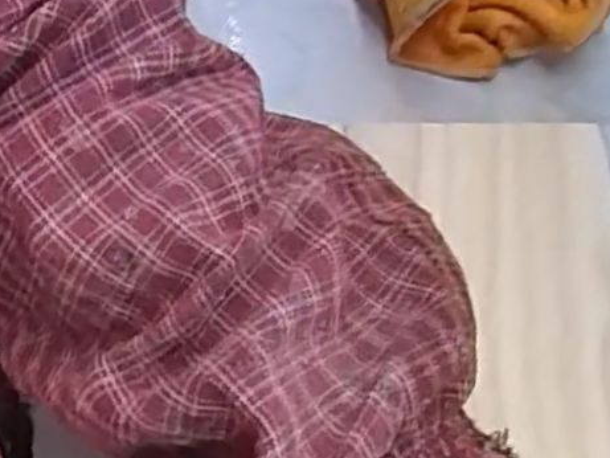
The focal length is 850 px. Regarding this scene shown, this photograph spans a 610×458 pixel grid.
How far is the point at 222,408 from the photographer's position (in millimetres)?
162

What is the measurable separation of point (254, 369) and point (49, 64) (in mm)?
82

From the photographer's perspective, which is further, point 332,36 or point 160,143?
point 332,36

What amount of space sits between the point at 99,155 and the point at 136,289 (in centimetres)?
3.0

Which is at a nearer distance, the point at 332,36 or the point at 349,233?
the point at 349,233

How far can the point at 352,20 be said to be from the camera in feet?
1.29

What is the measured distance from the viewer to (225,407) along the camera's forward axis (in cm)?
16.0

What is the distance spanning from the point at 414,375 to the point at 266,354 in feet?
0.11

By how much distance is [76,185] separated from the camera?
0.592ft

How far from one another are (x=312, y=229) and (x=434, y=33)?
0.24 metres

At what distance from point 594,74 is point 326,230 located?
26.4 cm

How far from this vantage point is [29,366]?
20.3cm

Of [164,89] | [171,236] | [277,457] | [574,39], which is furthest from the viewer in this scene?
[574,39]

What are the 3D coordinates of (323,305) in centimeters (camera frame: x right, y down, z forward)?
(0.4, 1.6, 17.9)

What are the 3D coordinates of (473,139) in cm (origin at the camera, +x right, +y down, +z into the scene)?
(5.6, -3.0, 28.5)

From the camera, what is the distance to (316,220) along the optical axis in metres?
0.19

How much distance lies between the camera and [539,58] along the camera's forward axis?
0.39 metres

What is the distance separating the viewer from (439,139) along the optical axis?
28.7 cm

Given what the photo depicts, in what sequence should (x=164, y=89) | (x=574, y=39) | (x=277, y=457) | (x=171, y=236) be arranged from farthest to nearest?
(x=574, y=39) → (x=164, y=89) → (x=171, y=236) → (x=277, y=457)

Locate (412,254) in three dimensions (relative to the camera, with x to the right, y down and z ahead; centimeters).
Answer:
(2.6, 0.6, 21.0)

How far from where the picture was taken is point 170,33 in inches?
7.63

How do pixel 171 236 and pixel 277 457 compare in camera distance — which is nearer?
pixel 277 457

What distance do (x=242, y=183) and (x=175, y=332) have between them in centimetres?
3.7
